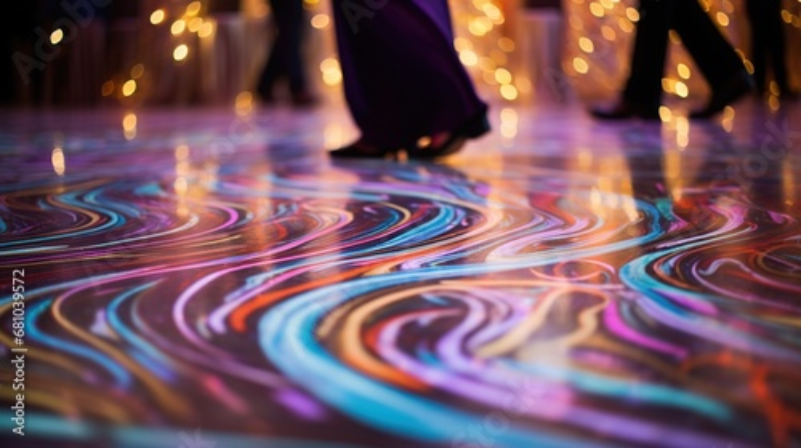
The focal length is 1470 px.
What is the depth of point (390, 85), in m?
3.687
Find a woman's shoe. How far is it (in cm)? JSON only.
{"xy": [450, 138], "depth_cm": 374.9}
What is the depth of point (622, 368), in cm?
204.2
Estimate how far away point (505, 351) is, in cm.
209.6
